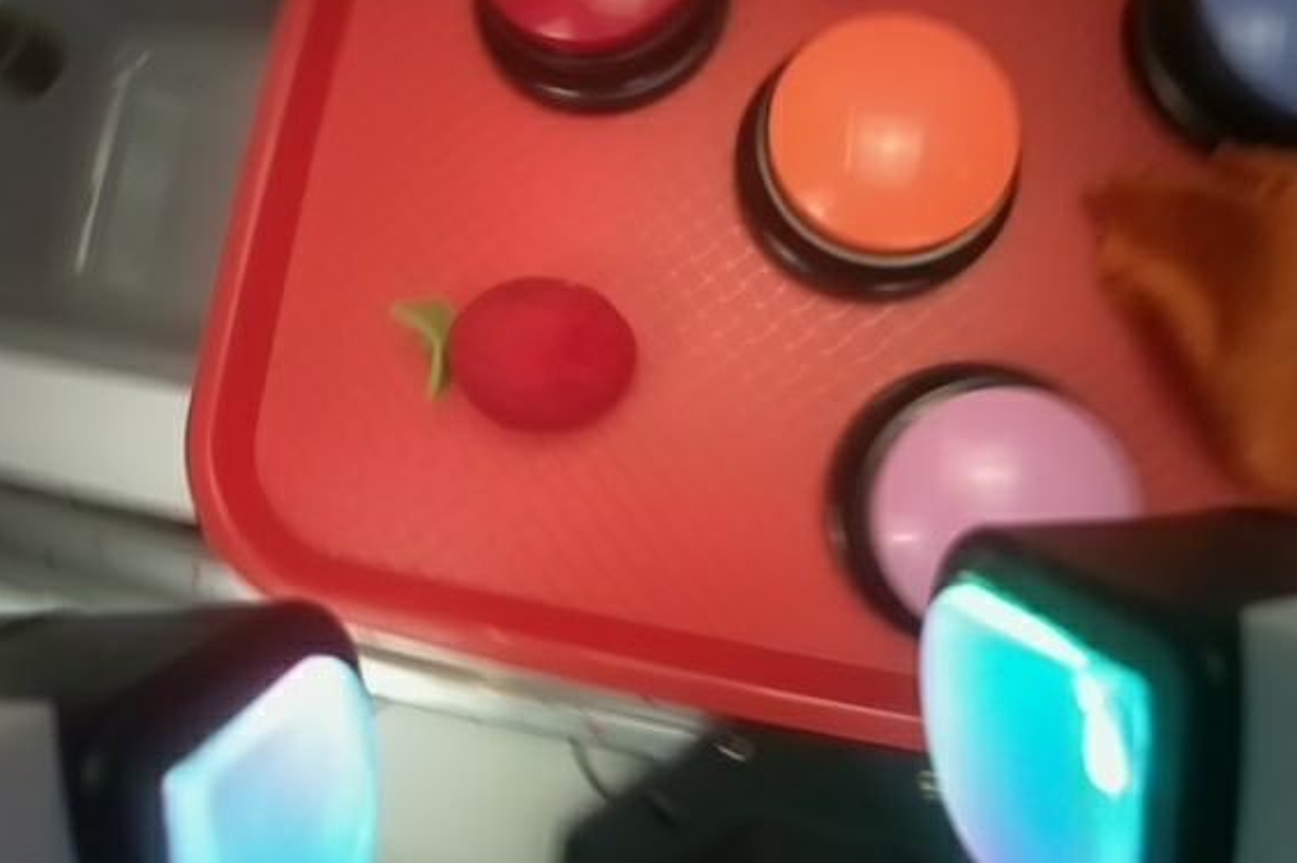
- Hey, how wide's the orange button?
- Approx. 72 mm
- What depth does the camera see the tray at?
- Approx. 244 mm
